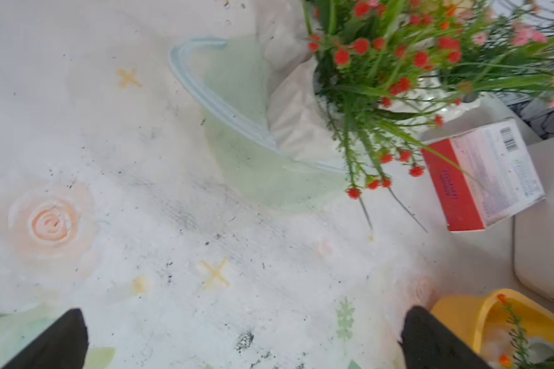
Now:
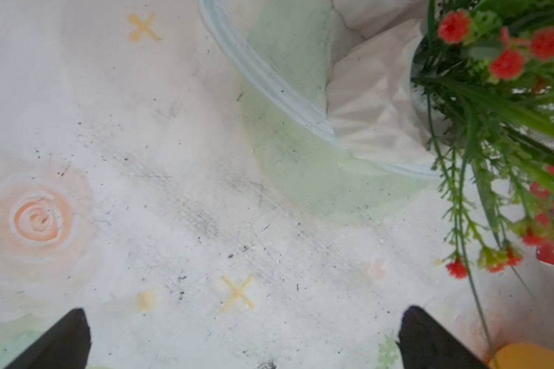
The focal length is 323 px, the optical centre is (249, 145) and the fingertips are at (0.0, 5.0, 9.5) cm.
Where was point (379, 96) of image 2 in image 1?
[298, 105]
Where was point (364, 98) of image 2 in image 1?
[289, 109]
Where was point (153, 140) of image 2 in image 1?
[140, 157]
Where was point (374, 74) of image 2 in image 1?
[292, 92]
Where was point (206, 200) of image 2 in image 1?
[184, 200]
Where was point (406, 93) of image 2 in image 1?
[312, 98]
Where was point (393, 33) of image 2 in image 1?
[300, 64]
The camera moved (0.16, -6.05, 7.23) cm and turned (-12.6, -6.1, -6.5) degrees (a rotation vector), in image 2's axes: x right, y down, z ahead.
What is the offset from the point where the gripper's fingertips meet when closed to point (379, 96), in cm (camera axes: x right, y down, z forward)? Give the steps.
Match in image 1: (298, 105)
Lens distortion: small
Without the rotation = (298, 105) rotated by (12.6, 6.1, 6.5) degrees = (346, 36)
Parallax in y = 36 - 96 = -60 px
Pixels from centre = 36 - 145 = -109 px
Depth = (focal length * move down - pixels from centre * move ahead) / parallax = (323 * (-6.05) - (-109) * 7.23) / (-60) = (-1954.15 - (-788.07)) / (-60) = -1166.08 / (-60) = 19.4 cm
Right of the camera = (x - centre x) * depth / focal length = (379 - 249) * 19.4 / 323 = 7.8 cm
Down from the camera = (y - centre y) * depth / focal length = (96 - 145) * 19.4 / 323 = -2.9 cm
From the fingertips = (right, down, depth) - fingertips = (7.8, -2.9, 19.4) - (0.0, 5.0, 9.5) = (7.8, -7.9, 9.9) cm
If I closed now, would that point be between the fingertips? no
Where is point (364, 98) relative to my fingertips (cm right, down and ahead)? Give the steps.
Match in image 1: (289, 109)
Lens distortion: small
Without the rotation = (289, 109) rotated by (12.6, 6.1, 6.5) degrees = (336, 40)
Parallax in y = 40 - 98 = -58 px
Pixels from centre = 40 - 145 = -105 px
Depth = (focal length * move down - pixels from centre * move ahead) / parallax = (323 * (-6.05) - (-105) * 7.23) / (-58) = (-1954.15 - (-759.15)) / (-58) = -1195 / (-58) = 20.6 cm
Right of the camera: about 7.3 cm
Down from the camera: about -2.8 cm
From the fingertips = (right, down, depth) - fingertips = (7.3, -2.8, 20.6) - (0.0, 5.0, 9.5) = (7.3, -7.8, 11.1) cm
If I closed now, would that point be between the fingertips? no
